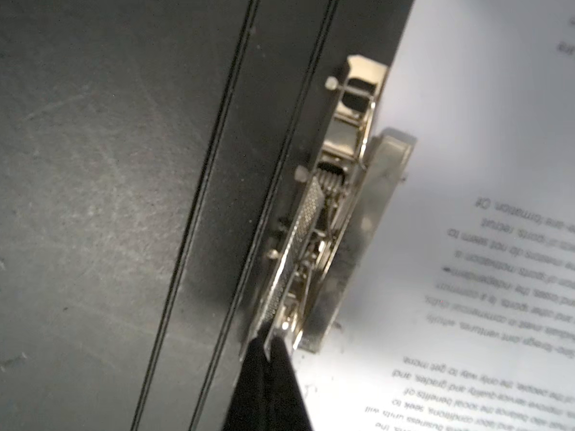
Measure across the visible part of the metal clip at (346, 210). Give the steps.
Physical span: about 2.5 cm
Edge pixels: (301, 195), (379, 221)
Span in pixels = sqrt((379 - 301)^2 + (221 - 195)^2) = 82 px
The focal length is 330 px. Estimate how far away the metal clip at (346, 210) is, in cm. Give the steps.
Depth = focal length * physical span / span in pixels = 330 * 2.5 / 82 = 10.1 cm
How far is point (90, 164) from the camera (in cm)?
9.4
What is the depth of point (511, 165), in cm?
9.5
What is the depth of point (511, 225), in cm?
9.9
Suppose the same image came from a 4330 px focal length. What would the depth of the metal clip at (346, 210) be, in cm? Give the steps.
Depth = focal length * physical span / span in pixels = 4330 * 2.5 / 82 = 132.0 cm
